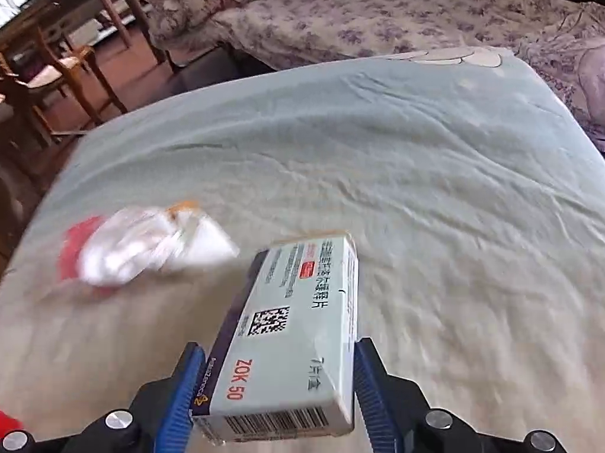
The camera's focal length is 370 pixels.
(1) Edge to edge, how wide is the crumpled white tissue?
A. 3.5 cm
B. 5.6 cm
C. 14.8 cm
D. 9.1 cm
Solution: A. 3.5 cm
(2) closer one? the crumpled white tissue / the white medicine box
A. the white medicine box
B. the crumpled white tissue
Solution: A. the white medicine box
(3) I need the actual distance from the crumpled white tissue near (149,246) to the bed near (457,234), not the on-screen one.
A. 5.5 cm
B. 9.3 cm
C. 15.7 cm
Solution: C. 15.7 cm
